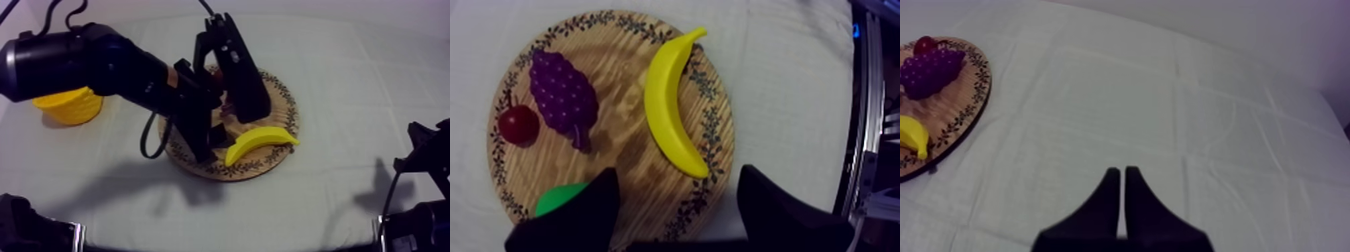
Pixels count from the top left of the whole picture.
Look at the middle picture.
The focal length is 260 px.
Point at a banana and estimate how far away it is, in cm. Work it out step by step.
Location: (670, 100)
Endpoints: (674, 38), (676, 167)
Size in the image = √((676 − 674)² + (167 − 38)²) = 129 px
Actual size ≈ 13.9 cm
Depth = focal length × actual size ÷ size in the image = 260 × 13.9 ÷ 129 = 28.0 cm
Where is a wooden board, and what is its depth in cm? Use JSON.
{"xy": [631, 181], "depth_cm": 29.3}
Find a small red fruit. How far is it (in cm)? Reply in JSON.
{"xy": [516, 125], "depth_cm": 26.9}
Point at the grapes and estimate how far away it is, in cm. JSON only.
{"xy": [560, 94], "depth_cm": 25.6}
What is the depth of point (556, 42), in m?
0.318
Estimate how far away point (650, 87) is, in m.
0.268
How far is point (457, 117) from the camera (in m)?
0.318
